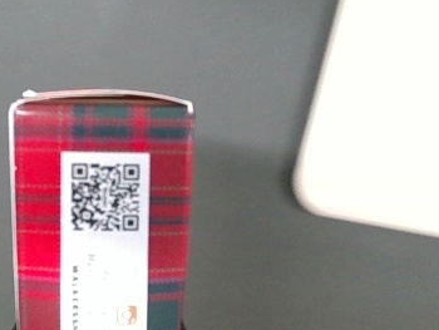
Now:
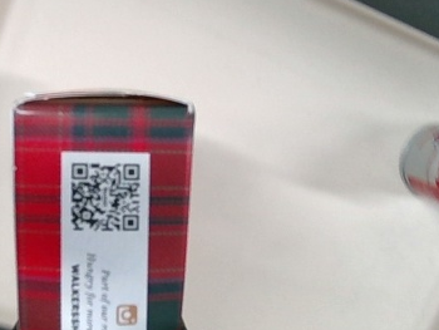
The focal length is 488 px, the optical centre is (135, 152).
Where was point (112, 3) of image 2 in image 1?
out of view
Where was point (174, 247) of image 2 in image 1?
moved
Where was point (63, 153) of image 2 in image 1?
moved
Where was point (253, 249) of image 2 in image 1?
out of view
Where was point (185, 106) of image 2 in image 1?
moved
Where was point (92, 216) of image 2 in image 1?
moved
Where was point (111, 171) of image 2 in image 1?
moved
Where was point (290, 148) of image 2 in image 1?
out of view
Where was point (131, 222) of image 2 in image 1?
moved
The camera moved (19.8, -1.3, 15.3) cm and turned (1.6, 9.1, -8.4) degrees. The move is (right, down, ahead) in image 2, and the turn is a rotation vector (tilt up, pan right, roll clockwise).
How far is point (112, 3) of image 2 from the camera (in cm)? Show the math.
In image 1: out of view, so can't triangulate
Estimated depth ~ 28.2 cm
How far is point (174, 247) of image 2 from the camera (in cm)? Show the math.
In image 1: it moved, so can't triangulate
Estimated depth ~ 12.2 cm
